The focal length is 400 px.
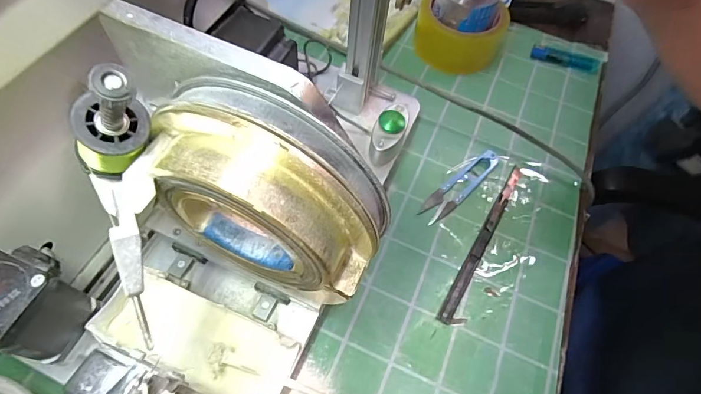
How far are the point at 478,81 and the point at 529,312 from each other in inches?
10.35

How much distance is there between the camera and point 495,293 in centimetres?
33.9

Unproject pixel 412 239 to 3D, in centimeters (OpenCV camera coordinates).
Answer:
(5.5, 3.8, 35.8)

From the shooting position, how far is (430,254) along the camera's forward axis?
35.3 centimetres

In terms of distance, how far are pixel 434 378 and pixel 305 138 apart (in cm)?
23.2

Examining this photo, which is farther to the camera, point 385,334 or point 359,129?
point 359,129

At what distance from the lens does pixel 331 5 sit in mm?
477

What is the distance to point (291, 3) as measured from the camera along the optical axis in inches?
18.28

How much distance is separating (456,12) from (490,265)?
0.255 metres

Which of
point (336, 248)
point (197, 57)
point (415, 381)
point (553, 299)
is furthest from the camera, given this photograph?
point (553, 299)

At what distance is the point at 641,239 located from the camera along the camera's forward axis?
634 millimetres

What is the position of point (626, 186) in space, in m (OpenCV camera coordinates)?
(0.311, -0.012, 0.451)

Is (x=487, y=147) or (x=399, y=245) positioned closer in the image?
(x=399, y=245)

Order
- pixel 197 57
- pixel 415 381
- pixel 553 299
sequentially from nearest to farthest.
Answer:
1. pixel 197 57
2. pixel 415 381
3. pixel 553 299

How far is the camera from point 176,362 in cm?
27.4

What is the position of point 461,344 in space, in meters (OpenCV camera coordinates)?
(0.088, 0.116, 0.316)

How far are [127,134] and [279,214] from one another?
0.071 metres

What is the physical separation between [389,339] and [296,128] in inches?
8.60

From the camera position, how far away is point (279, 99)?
156mm

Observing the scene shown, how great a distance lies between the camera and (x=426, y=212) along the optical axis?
370mm

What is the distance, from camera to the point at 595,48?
499 mm

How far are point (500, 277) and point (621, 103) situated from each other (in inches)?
18.77
